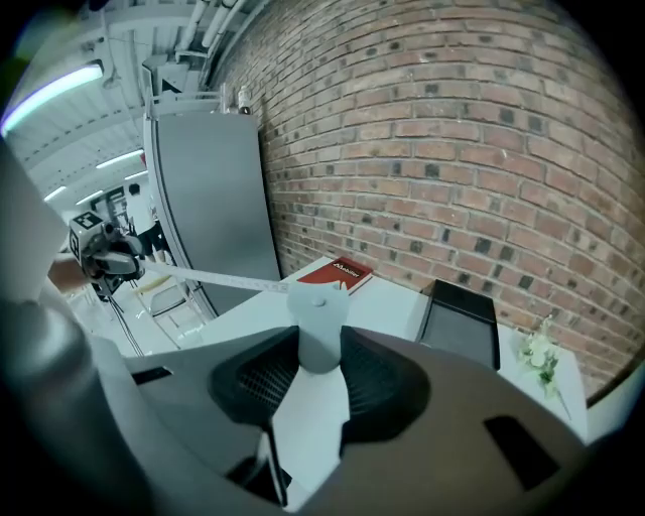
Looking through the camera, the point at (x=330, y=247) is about 72.3 cm away.
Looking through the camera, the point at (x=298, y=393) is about 25.4 cm away.
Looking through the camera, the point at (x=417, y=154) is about 34.2 cm away.
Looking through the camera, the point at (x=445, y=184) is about 32.6 cm away.
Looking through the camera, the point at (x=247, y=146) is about 64.7 cm away.
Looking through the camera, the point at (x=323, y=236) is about 72.8 cm away.
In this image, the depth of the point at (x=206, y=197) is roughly 58.3 cm.
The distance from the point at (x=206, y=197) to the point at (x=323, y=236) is 59.1 cm.
